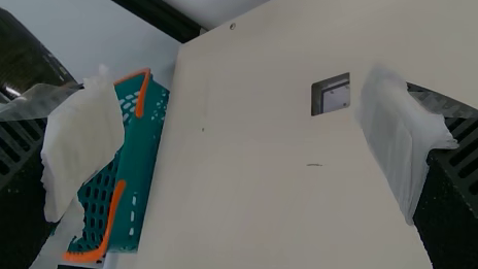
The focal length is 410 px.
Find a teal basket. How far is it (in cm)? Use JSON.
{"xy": [113, 198], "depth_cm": 69.8}
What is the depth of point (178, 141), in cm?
75.2
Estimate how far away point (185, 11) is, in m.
0.866
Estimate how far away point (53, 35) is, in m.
0.960
